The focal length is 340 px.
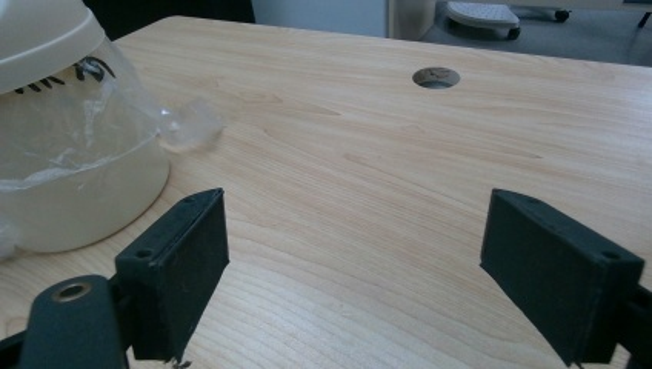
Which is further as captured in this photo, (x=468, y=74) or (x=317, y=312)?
(x=468, y=74)

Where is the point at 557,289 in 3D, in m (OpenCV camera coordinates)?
(0.050, 0.023, 0.072)

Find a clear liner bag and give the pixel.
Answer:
(100, 145)

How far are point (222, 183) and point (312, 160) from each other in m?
0.078

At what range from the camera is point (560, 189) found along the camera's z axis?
0.231 m

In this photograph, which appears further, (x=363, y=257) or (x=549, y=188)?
(x=549, y=188)

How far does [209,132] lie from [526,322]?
0.295 meters

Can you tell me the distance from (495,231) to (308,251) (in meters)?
0.145

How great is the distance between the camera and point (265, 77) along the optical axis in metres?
0.409

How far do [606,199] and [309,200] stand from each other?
0.201m

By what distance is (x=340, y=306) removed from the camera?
0.626ft

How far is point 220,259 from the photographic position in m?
0.091

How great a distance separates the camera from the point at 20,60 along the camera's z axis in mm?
170

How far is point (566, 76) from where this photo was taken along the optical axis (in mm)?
333

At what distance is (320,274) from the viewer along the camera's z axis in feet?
0.678

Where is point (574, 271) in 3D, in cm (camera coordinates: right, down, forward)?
(5.0, 1.8, 6.7)

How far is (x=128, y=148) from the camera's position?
0.225m

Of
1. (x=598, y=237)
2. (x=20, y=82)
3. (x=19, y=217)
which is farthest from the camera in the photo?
(x=19, y=217)
